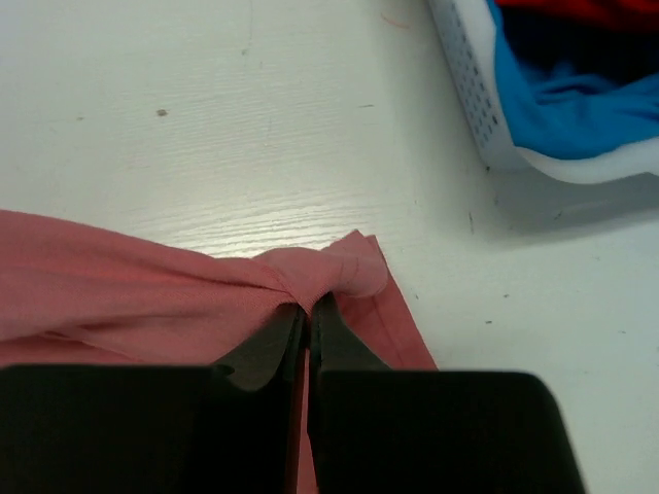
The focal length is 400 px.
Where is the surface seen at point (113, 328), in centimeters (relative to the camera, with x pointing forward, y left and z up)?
(20.2, 10.9, -3.8)

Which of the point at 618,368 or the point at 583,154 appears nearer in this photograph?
the point at 583,154

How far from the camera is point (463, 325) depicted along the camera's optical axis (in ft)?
0.884

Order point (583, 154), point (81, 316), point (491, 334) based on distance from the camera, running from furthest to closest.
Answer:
point (491, 334)
point (81, 316)
point (583, 154)

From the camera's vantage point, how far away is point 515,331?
0.271 metres

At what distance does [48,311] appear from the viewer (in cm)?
19.6

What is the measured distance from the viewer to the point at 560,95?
26.2 centimetres

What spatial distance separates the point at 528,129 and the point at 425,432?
6.83 inches

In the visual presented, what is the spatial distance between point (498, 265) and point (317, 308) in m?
0.198

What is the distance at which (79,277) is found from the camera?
20.1cm

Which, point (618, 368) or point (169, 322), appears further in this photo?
point (618, 368)

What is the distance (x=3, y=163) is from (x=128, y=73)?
10.2cm

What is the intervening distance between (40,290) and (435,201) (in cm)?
23.8

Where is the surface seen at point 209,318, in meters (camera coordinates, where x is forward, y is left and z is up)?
(0.194, 0.058, -0.031)

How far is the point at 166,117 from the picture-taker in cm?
27.8

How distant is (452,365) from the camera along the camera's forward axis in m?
0.265

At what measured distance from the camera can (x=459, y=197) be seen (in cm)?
28.2
